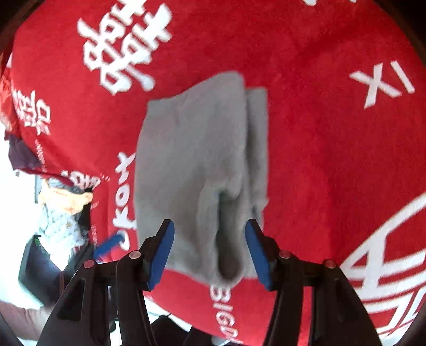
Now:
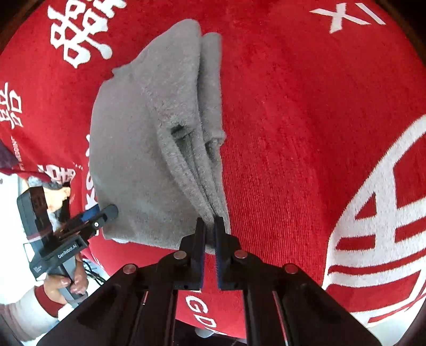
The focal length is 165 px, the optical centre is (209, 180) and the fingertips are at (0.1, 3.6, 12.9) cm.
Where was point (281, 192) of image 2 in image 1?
[301, 246]
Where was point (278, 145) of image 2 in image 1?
[305, 211]
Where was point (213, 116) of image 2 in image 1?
[260, 185]
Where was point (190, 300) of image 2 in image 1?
[220, 315]
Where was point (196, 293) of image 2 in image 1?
[228, 309]
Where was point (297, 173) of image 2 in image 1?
[315, 233]
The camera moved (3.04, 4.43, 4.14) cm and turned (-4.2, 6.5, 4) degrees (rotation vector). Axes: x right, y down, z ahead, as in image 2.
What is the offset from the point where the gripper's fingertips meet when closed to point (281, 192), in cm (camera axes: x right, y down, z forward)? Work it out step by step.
Same point in image 1: (301, 246)
Lens distortion: too large to triangulate
Depth ≈ 12.2 cm
Right of the camera ≈ 5.7 cm
Down from the camera ≈ 0.9 cm
Offset = (right, down, depth) - fingertips = (5.7, 0.9, 12.2) - (0.1, 3.6, 12.9) = (5.6, -2.7, -0.7) cm
Between the fingers? no
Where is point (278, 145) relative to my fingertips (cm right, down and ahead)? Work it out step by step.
Same point in image 1: (305, 211)
Lens distortion: too large to triangulate
Depth ≈ 12.6 cm
Right of the camera ≈ 5.7 cm
Down from the camera ≈ -3.0 cm
Offset = (right, down, depth) - fingertips = (5.7, -3.0, 12.6) - (0.1, 3.6, 12.9) = (5.6, -6.6, -0.3) cm
Between the fingers? no
